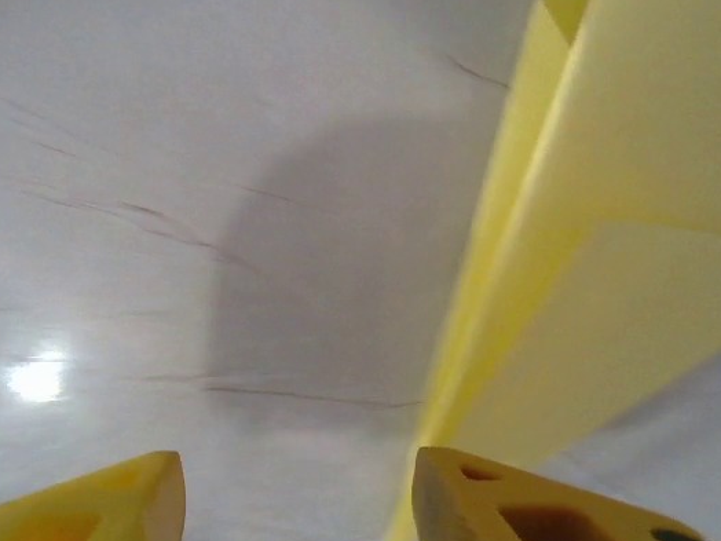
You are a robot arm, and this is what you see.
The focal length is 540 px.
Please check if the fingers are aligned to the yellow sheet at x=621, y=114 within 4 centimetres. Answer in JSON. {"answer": false}
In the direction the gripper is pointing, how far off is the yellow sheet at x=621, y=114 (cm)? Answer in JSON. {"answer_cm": 5.9}
